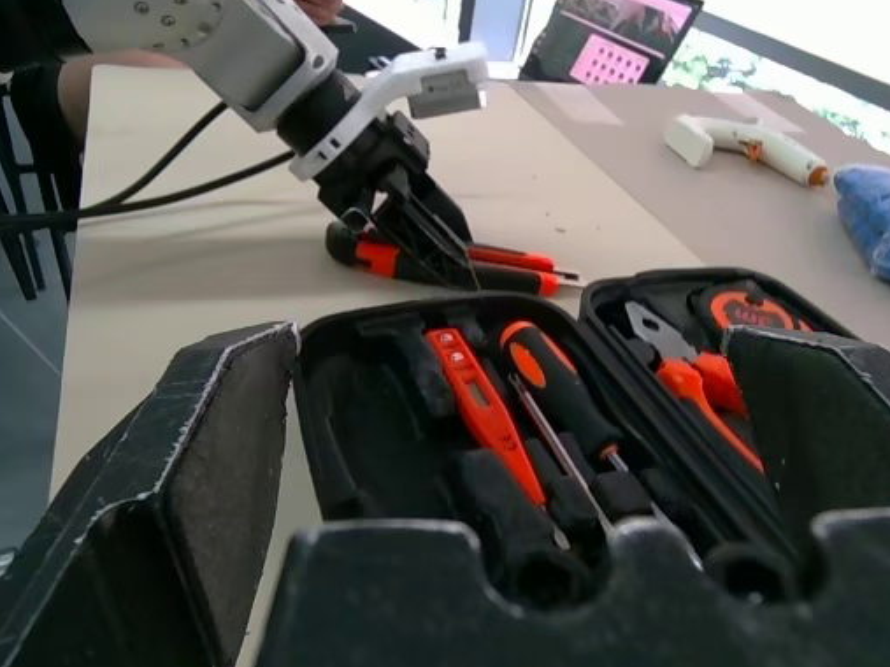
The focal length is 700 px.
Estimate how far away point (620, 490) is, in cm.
26.6
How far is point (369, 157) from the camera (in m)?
0.363
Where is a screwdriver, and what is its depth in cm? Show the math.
Pixel: (543, 367)
Opposite edges: (547, 413), (585, 387)
Apparent size = sqrt((585 - 547)**2 + (413 - 387)**2) = 46 px
Actual size ~ 2.1 cm
Distance = focal length * actual size / apparent size = 700 * 2.1 / 46 = 32.0 cm
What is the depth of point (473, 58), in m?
0.363
